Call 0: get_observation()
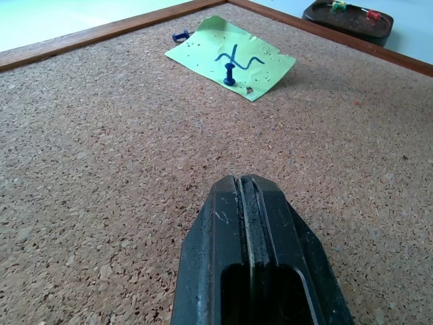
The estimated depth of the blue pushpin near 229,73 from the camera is 17 cm.
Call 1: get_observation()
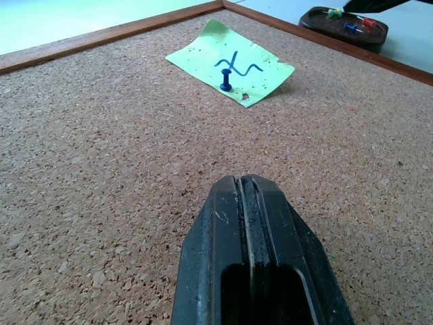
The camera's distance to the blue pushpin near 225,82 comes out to 17 cm.
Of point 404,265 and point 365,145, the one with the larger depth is point 365,145.
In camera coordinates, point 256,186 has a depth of 9 cm.
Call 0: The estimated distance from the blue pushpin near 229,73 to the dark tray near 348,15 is 19 cm.
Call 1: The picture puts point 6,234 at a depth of 9 cm.
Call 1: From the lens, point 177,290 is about 6 cm away.
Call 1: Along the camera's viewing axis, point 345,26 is 26 cm out.
